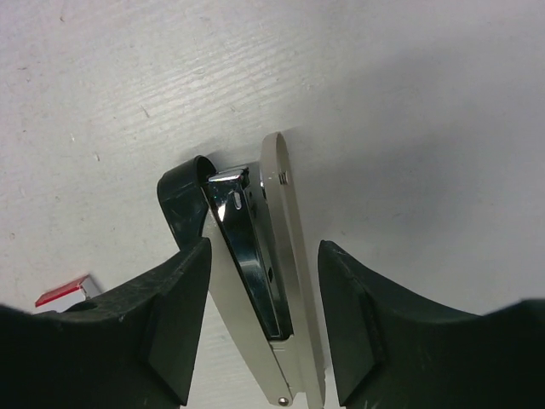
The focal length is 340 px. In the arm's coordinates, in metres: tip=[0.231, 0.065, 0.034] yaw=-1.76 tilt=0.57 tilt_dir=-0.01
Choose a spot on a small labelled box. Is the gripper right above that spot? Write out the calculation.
Small labelled box: pixel (57, 300)
Going straight down, the gripper lands at: (268, 231)
Offset right in the image ≈ -0.131 m
Offset up in the image ≈ -0.056 m
Image right, in the arm's axes = (cos(yaw), sin(yaw)) = (cos(-1.76), sin(-1.76)) = (-0.188, -0.982)
Image up, in the arm's axes = (-sin(yaw), cos(yaw)) = (0.982, -0.188)
Move = offset right × image right + offset up × image up = -0.131 × (-0.188, -0.982) + (-0.056) × (0.982, -0.188) = (-0.030, 0.139) m
Goal = tip + move = (0.231, 0.065) + (-0.030, 0.139) = (0.201, 0.204) m
Length of the move = √((-0.030)² + 0.139²) = 0.142 m
Lined up (within 0.02 m)? 0.142 ≥ 0.02, so no
